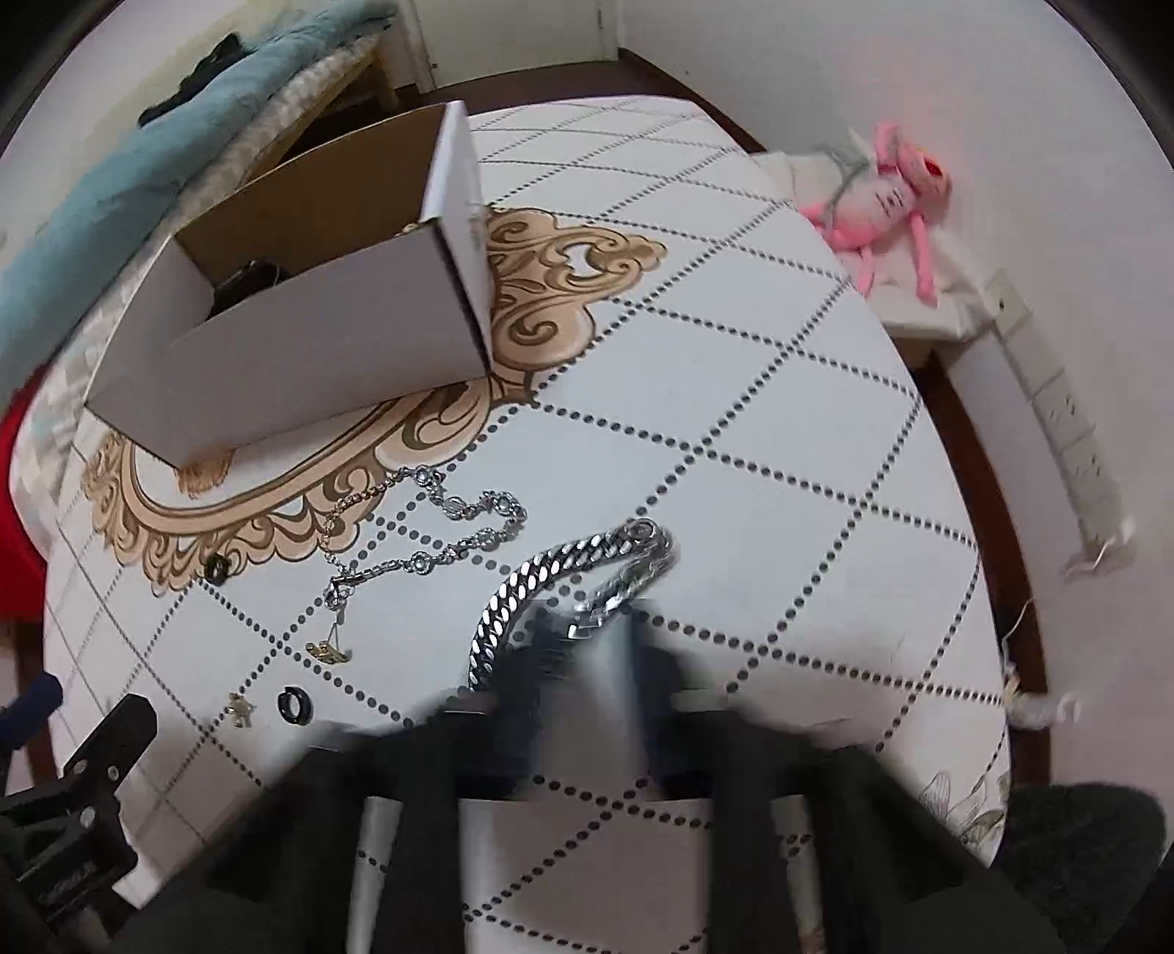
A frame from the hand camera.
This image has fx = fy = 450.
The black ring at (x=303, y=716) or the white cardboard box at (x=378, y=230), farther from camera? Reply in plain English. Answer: In this photo, of the black ring at (x=303, y=716) and the white cardboard box at (x=378, y=230), the more distant one is the white cardboard box.
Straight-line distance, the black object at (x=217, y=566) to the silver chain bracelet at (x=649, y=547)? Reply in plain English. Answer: A straight line from the black object at (x=217, y=566) to the silver chain bracelet at (x=649, y=547) would be 16.8 cm long.
